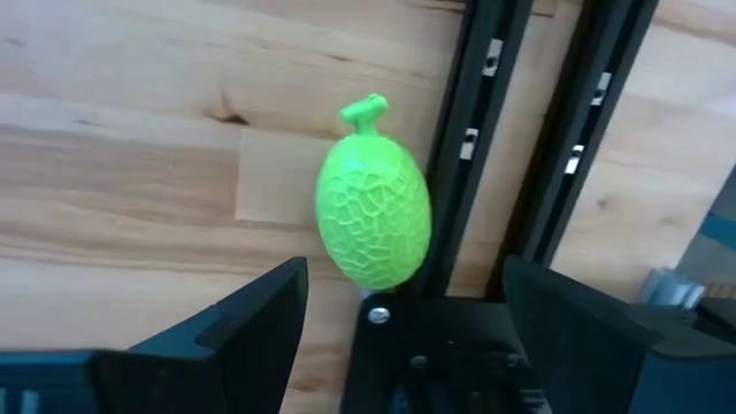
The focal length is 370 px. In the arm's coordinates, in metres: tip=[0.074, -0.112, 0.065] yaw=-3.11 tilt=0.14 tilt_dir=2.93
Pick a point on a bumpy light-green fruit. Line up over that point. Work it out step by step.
Bumpy light-green fruit: pixel (372, 202)
Spot straight below the gripper: (388, 222)
Error right in the picture ≈ -0.006 m
Error up in the picture ≈ 0.008 m
Picture right, in the arm's axes = (cos(yaw), sin(yaw)) = (cos(-3.11), sin(-3.11)) = (-1.000, -0.032)
Picture up, in the arm's axes = (-sin(yaw), cos(yaw)) = (0.032, -1.000)
Move = error right × picture right + error up × picture up = -0.006 × (-1.000, -0.032) + 0.008 × (0.032, -1.000) = (0.006, -0.008) m
Target = tip + move = (0.074, -0.112) + (0.006, -0.008) = (0.080, -0.120) m
Distance to move = √(0.006² + (-0.008)²) = 0.010 m
Lined up before the move (within 0.02 m)? 0.010 < 0.02, so yes
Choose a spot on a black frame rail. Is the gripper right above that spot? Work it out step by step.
Black frame rail: pixel (614, 22)
Spot straight below the gripper: (388, 222)
Error right in the picture ≈ 0.102 m
Error up in the picture ≈ 0.073 m
Picture right, in the arm's axes = (cos(yaw), sin(yaw)) = (cos(-3.11), sin(-3.11)) = (-1.000, -0.032)
Picture up, in the arm's axes = (-sin(yaw), cos(yaw)) = (0.032, -1.000)
Move = error right × picture right + error up × picture up = 0.102 × (-1.000, -0.032) + 0.073 × (0.032, -1.000) = (-0.100, -0.076) m
Target = tip + move = (0.074, -0.112) + (-0.100, -0.076) = (-0.026, -0.188) m
Distance to move = √((-0.100)² + (-0.076)²) = 0.126 m
Lined up (within 0.02 m)? 0.126 ≥ 0.02, so no
